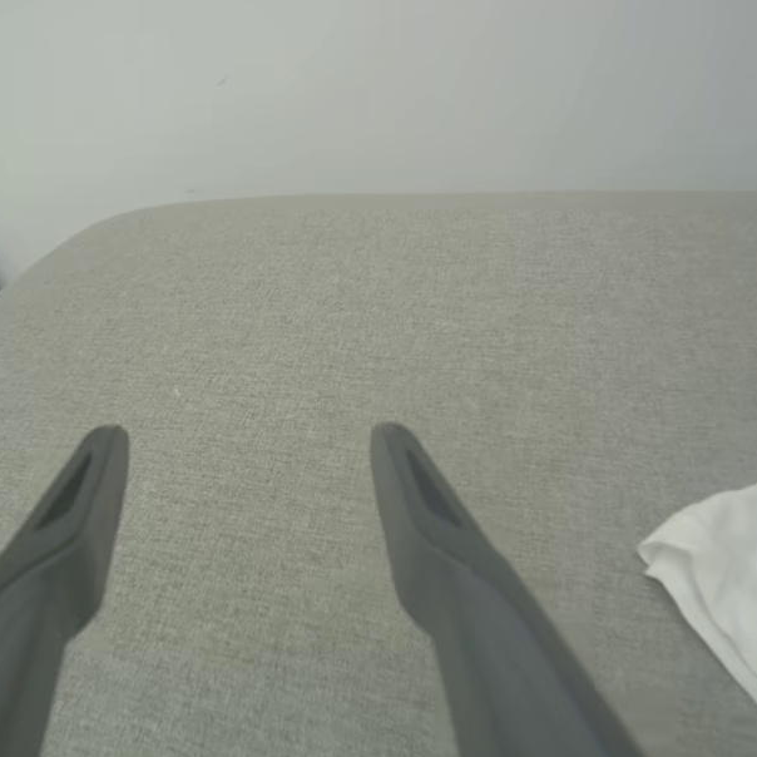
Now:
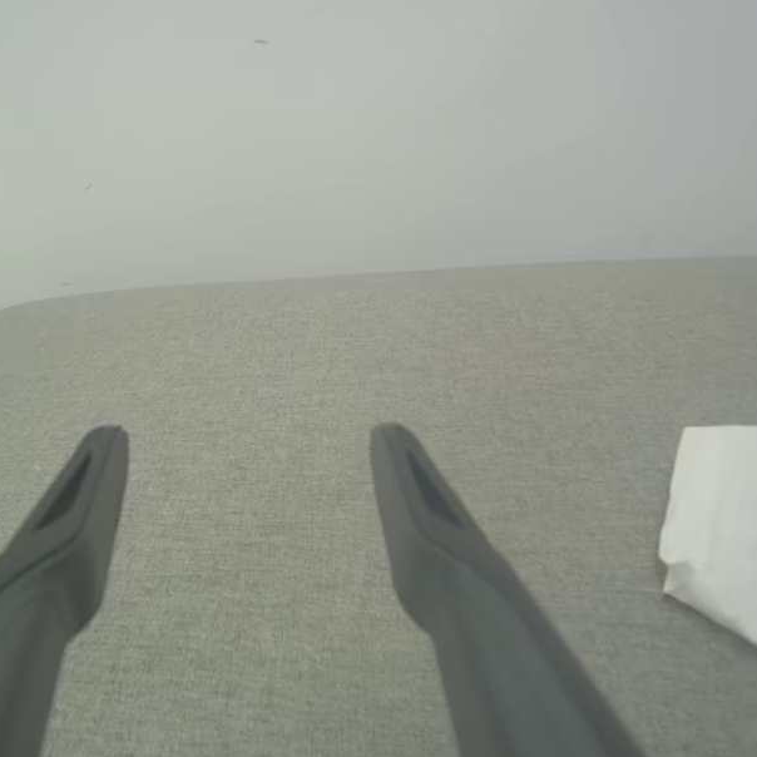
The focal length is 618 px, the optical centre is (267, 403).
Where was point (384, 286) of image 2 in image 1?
[574, 209]
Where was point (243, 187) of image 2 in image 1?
[396, 86]
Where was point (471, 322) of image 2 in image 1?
[697, 261]
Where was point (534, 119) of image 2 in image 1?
out of view
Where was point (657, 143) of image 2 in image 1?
out of view
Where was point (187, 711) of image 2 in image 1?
[364, 715]
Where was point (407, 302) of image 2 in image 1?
[608, 230]
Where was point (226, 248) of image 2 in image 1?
[367, 158]
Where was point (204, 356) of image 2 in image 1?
[361, 279]
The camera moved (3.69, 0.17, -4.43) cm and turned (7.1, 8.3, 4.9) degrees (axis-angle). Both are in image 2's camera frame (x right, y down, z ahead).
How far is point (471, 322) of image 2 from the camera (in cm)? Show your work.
Same point in image 1: (697, 261)
Lens distortion: too large to triangulate
Depth by eye ≈ 37.7 cm
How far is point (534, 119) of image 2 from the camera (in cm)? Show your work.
Same point in image 1: out of view, so can't triangulate
Depth by eye ≈ 57.0 cm
